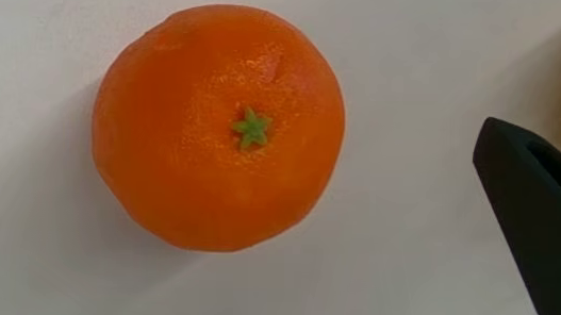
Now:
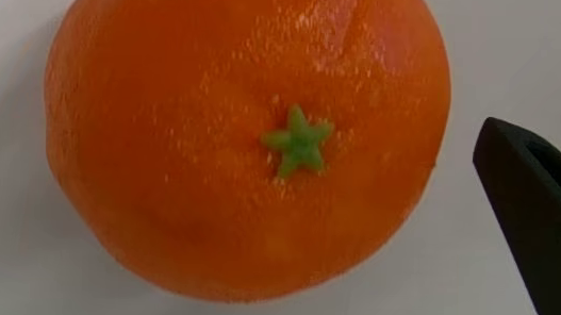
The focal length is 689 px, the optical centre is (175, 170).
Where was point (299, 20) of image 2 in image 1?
[250, 61]
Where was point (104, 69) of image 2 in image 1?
[138, 92]
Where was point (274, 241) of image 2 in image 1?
[240, 191]
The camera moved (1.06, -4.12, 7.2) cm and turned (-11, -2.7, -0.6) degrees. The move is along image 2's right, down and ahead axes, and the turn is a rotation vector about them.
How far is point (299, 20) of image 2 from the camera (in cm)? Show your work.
Match in image 1: (250, 61)
Lens distortion: small
Without the rotation = (250, 61) rotated by (11, 2.7, 0.6) degrees = (290, -81)
Parallax in y = -81 - 20 = -101 px
Pixels from centre = -81 - 170 = -251 px
Depth = (focal length × move down - pixels from centre × move ahead) / parallax = (689 × (-4.12) - (-251) × 7.2) / (-101) = (-2838.68 - (-1807.2)) / (-101) = -1031.48 / (-101) = 10.2 cm
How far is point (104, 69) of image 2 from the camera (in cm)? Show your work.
Match in image 1: (138, 92)
Lens distortion: small
Without the rotation = (138, 92) rotated by (11, 2.7, 0.6) degrees = (171, -47)
Parallax in y = -47 - 69 = -116 px
Pixels from centre = -47 - 170 = -217 px
Depth = (focal length × move down - pixels from centre × move ahead) / parallax = (689 × (-4.12) - (-217) × 7.2) / (-116) = (-2838.68 - (-1562.4)) / (-116) = -1276.28 / (-116) = 11.0 cm
